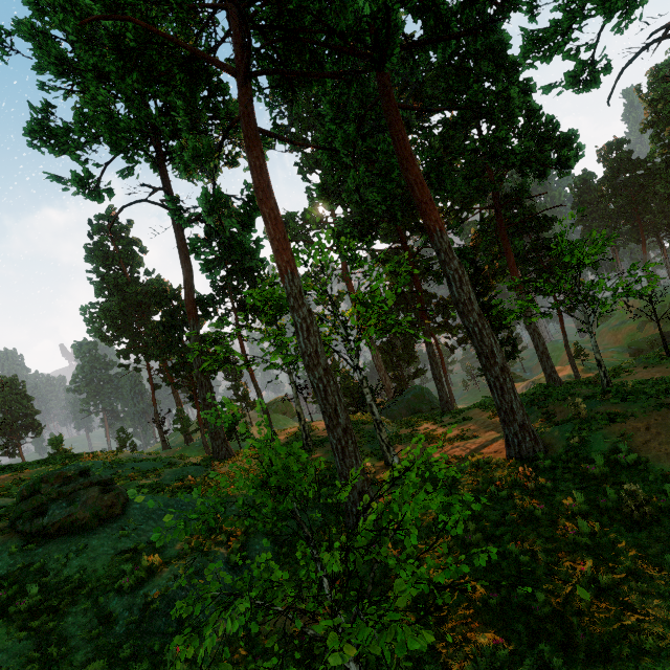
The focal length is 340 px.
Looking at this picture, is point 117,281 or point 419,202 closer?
point 419,202

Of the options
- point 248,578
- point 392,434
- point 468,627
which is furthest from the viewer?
point 392,434

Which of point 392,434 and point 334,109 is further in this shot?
point 392,434

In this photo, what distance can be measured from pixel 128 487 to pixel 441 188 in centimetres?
2534

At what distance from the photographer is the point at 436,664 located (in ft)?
19.4

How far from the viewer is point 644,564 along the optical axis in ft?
21.6

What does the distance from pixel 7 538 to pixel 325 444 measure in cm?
1503

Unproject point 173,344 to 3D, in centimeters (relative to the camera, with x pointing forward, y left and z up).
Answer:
(3950, 1907, -117)

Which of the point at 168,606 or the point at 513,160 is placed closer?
the point at 168,606

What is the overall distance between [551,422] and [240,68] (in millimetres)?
19362

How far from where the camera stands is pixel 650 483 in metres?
8.67

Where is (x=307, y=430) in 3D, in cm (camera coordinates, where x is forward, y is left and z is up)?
(2139, 177, -612)

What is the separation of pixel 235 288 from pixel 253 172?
2221 centimetres

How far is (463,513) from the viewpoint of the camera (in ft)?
15.3

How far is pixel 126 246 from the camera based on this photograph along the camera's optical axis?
2247 inches

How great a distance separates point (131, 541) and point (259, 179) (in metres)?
12.8

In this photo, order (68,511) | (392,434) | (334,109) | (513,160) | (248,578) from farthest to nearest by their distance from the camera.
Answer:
(513,160), (392,434), (334,109), (68,511), (248,578)

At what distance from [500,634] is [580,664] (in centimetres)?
125

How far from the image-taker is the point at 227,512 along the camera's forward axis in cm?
1264

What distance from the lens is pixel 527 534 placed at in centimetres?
845

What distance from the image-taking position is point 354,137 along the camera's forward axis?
15352 millimetres

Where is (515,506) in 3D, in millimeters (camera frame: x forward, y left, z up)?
(9719, -5239, -4966)

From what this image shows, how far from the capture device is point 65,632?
757 cm
